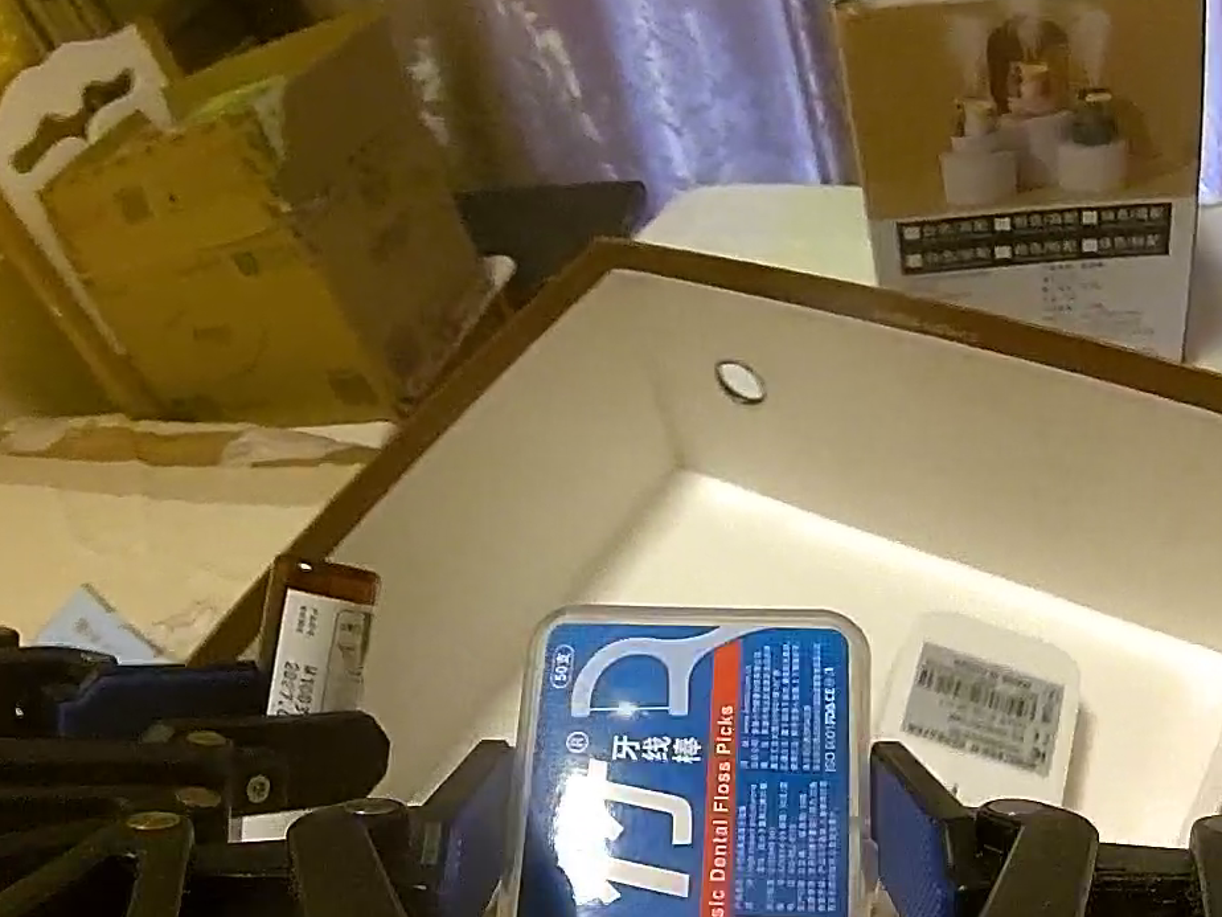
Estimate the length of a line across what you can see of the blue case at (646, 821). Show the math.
Physical size ~ 4.7 cm
Edges: (517, 819), (865, 827)
Size in pixels = sqrt((865 - 517)**2 + (827 - 819)**2) = 348 px
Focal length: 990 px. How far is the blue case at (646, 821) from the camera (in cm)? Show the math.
Distance = focal length * physical size / size in pixels = 990 * 4.7 / 348 = 13.4 cm
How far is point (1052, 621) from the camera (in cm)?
32.9
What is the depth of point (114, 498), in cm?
104.3
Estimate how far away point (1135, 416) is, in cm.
25.5
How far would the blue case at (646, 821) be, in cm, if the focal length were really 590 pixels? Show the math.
Distance = focal length * physical size / size in pixels = 590 * 4.7 / 348 = 8.0 cm
